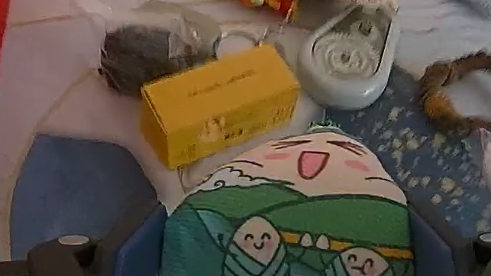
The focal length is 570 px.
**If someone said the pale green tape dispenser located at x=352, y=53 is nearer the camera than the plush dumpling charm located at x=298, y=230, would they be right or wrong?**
wrong

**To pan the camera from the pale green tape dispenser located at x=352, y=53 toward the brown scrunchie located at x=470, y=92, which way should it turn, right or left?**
right

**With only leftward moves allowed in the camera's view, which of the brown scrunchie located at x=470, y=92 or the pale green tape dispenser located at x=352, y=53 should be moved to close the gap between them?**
the brown scrunchie

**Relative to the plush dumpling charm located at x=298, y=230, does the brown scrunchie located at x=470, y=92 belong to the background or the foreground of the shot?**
the background

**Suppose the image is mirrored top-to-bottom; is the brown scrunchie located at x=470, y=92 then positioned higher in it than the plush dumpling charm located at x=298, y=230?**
no

